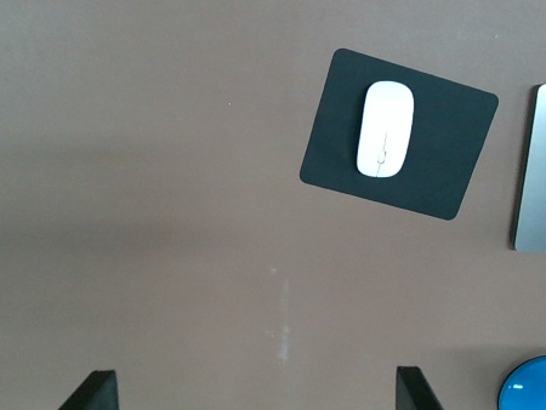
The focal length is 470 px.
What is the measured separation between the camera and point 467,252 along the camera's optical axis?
603 millimetres

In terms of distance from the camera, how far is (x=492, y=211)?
587 millimetres

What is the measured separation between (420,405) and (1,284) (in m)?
0.617

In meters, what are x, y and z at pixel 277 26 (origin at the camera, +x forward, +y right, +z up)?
(0.524, 0.005, 0.201)

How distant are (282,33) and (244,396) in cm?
47.9

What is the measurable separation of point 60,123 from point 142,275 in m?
0.209

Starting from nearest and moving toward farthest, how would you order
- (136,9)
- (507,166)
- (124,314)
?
1. (136,9)
2. (507,166)
3. (124,314)

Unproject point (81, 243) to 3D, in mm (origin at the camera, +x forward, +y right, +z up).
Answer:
(591, -237, -47)

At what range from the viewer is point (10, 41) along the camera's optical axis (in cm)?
52.5

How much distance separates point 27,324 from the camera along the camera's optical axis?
621 mm

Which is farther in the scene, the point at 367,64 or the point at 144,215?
the point at 144,215

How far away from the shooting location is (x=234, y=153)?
1.846 ft

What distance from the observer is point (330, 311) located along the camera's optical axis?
62.3 centimetres

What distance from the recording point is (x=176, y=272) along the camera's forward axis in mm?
603

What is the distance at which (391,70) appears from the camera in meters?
0.539

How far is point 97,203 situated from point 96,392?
47.2cm

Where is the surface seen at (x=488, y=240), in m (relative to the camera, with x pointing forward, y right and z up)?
(0.598, 0.279, -0.046)

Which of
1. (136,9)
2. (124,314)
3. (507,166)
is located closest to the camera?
(136,9)

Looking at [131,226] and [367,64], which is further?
[131,226]

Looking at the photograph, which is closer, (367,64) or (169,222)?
(367,64)

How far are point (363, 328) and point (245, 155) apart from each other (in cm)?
28.0

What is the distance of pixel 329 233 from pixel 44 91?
1.228 feet

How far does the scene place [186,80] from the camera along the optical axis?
1.767ft
